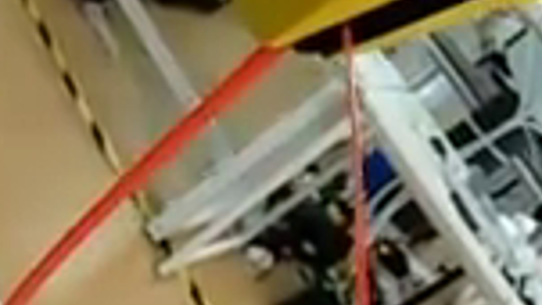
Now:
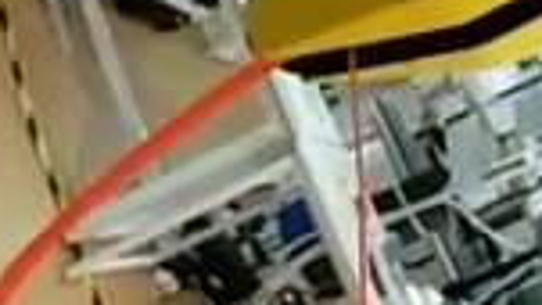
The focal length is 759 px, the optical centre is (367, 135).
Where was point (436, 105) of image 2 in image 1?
[491, 31]
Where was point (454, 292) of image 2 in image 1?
out of view
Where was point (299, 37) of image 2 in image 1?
[305, 13]
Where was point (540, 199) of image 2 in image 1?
out of view
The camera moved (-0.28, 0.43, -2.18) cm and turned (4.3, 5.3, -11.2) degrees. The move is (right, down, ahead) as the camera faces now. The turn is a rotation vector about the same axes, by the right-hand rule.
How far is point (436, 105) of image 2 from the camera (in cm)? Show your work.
Match in image 1: (491, 31)
Lens distortion: small
Corrected for the turn = (491, 31) rotated by (-4.3, -5.3, 11.2) degrees = (432, 108)
Parallax in x = 432 - 436 = -4 px, too small to triangulate
Estimated depth ≈ 358.5 cm
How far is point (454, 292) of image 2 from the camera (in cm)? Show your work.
Match in image 1: out of view, so can't triangulate
Estimated depth ≈ 216.5 cm
